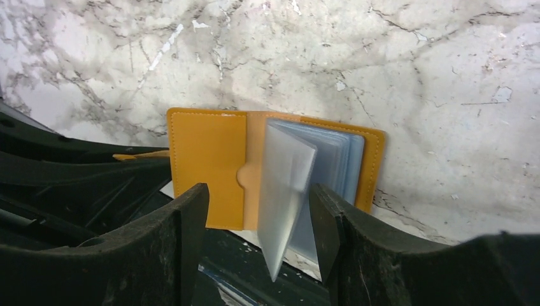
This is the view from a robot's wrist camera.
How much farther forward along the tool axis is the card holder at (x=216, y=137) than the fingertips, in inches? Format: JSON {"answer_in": 2.4}
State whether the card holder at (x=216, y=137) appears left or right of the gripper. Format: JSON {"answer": "left"}
